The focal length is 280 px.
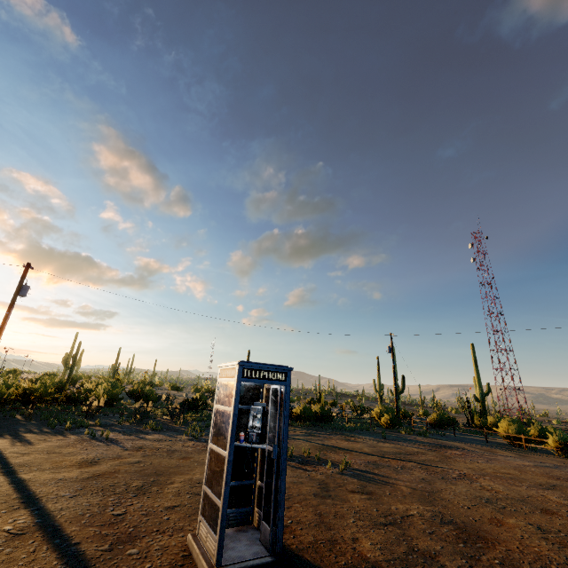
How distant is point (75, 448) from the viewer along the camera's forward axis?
947 centimetres

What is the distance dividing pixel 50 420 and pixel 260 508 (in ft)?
43.7

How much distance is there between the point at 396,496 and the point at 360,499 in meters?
1.17

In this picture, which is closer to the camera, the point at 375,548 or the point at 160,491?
the point at 375,548

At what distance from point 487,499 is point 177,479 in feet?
26.9

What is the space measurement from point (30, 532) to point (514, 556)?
7792 mm

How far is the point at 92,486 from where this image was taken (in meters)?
6.36

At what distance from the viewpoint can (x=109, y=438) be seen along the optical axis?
450 inches

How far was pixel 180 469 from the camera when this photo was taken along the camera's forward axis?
8398 millimetres

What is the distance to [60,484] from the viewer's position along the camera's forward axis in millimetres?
6328

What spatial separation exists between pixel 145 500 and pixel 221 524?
318 centimetres

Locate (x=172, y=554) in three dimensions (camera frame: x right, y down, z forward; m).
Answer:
(-1.60, 3.89, 4.09)

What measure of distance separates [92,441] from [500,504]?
13164mm

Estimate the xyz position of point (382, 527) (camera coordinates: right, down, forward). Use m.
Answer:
(1.90, 4.69, 5.46)

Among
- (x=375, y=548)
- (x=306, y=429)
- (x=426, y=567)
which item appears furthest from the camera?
(x=306, y=429)

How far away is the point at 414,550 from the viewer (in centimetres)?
466

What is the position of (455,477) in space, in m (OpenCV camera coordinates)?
(5.92, 6.65, 9.79)

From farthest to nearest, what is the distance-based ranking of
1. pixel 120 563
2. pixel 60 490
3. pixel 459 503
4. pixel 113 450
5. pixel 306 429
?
pixel 306 429
pixel 113 450
pixel 459 503
pixel 60 490
pixel 120 563

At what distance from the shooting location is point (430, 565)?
4266mm

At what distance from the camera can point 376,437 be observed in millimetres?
18938

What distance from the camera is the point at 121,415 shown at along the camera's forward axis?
1723 centimetres

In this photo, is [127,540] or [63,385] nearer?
[127,540]

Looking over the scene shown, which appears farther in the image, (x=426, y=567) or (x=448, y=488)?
(x=448, y=488)
